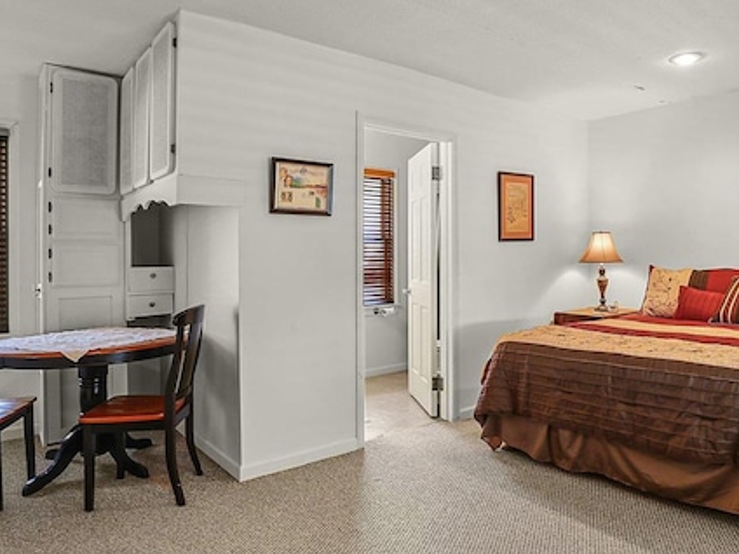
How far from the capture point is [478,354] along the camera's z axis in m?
4.35

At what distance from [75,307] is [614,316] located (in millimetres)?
3707

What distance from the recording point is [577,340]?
325 cm

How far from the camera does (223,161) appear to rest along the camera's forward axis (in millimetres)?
3132

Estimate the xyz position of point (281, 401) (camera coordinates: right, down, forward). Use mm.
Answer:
(-482, 692, 3359)

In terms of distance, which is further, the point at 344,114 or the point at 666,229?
the point at 666,229

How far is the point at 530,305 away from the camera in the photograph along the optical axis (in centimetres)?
467

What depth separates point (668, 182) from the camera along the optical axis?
464cm

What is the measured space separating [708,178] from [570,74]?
1.51m

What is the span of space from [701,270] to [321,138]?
2907 mm

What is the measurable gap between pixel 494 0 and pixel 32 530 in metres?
3.18

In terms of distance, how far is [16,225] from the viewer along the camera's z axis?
409 cm

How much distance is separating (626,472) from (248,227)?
2309 millimetres

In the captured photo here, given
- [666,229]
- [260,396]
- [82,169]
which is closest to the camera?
[260,396]

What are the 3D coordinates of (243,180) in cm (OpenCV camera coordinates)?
(-67, -52, 319)

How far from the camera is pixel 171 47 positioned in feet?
9.93

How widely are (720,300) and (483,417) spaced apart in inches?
70.1

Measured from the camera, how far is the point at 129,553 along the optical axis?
2.48 m

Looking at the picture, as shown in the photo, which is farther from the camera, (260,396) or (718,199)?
(718,199)

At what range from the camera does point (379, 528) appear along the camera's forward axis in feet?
8.56

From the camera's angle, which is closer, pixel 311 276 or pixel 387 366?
pixel 311 276

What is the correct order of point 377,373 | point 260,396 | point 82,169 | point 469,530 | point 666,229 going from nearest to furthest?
point 469,530 < point 260,396 < point 82,169 < point 666,229 < point 377,373

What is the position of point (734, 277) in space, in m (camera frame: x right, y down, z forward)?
(2.50, 0.01, 3.87)
